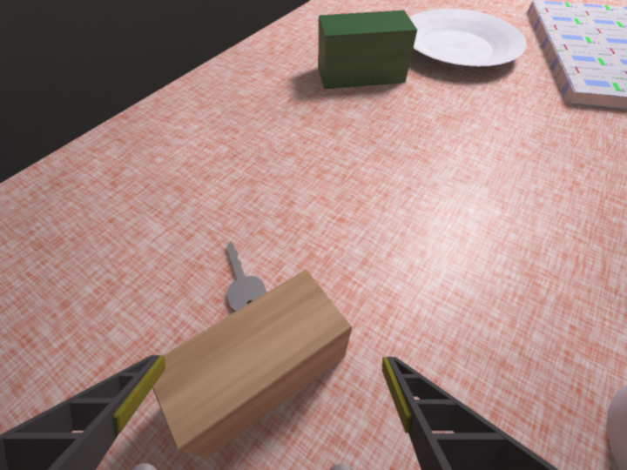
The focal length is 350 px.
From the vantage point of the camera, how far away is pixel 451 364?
0.205 meters

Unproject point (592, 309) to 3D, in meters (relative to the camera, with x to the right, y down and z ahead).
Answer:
(0.182, 0.048, 0.225)

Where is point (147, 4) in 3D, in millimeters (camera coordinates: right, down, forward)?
(-970, -1347, 2025)

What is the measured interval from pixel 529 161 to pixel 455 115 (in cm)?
8.4

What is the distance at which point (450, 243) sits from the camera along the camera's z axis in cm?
25.6

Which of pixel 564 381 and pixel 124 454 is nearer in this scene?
pixel 124 454

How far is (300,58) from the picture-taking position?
0.411 meters

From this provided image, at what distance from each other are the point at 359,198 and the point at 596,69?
0.318m

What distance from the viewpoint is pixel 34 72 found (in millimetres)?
1591

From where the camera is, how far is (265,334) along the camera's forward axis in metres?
0.165

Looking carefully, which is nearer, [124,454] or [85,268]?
[124,454]

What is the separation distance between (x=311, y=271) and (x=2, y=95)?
1.927 m

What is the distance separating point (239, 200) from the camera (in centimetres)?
28.0

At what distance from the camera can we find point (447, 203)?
0.279 meters

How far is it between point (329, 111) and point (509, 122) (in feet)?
0.582

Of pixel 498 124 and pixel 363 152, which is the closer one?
pixel 363 152

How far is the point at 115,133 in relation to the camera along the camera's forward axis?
329mm

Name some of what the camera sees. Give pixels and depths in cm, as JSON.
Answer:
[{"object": "plate", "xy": [467, 37], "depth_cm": 43.4}, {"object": "book", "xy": [585, 50], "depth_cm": 39.4}, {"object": "block", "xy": [249, 364], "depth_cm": 15.7}, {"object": "key", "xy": [243, 284], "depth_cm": 23.2}]
